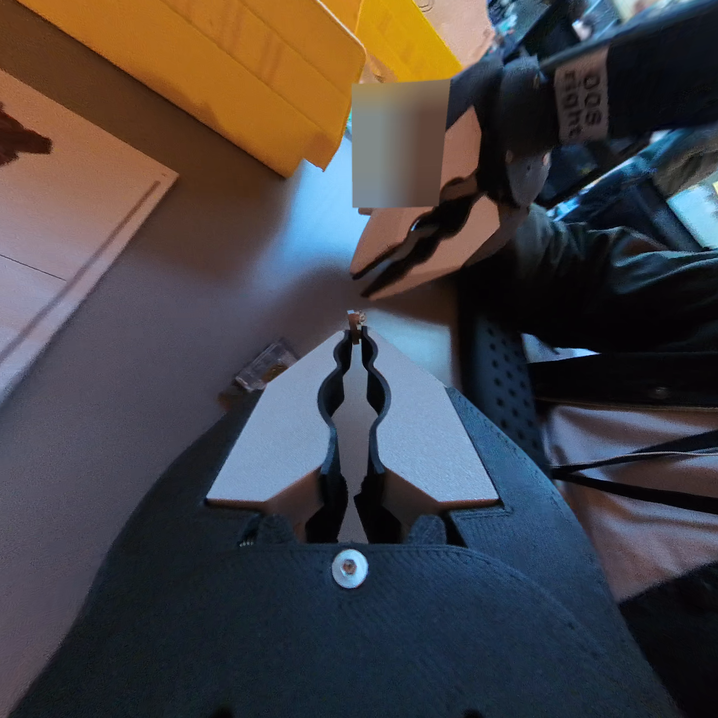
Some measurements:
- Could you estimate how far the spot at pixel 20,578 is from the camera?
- 9 centimetres.
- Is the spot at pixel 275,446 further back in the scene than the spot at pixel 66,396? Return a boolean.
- False
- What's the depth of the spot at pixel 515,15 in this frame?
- 403 centimetres.
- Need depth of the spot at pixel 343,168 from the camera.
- 31 centimetres.
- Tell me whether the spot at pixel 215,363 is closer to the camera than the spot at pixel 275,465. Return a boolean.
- False
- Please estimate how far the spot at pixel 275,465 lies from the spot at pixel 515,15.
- 645 centimetres.
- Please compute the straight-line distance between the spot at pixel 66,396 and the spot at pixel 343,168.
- 31 centimetres.
